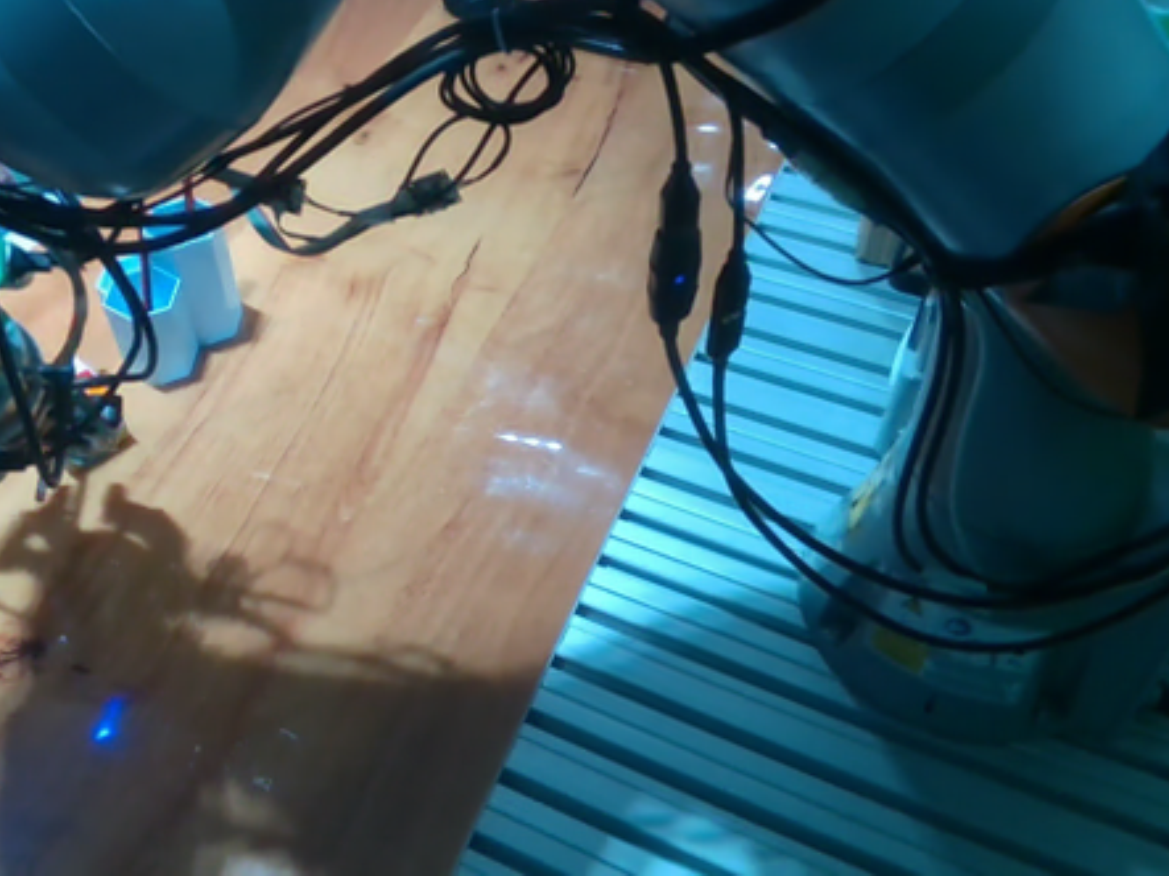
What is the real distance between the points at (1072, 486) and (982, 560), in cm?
6.2
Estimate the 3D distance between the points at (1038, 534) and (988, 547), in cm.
2.7
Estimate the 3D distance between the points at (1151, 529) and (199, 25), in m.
0.559
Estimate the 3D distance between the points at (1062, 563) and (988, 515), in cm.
4.5
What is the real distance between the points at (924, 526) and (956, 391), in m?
0.080
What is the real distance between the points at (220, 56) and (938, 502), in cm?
47.3
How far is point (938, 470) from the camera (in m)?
0.681
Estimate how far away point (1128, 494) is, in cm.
64.9
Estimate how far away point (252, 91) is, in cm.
45.5
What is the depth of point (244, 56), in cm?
43.7
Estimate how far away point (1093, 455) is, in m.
0.651
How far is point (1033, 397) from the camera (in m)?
0.658
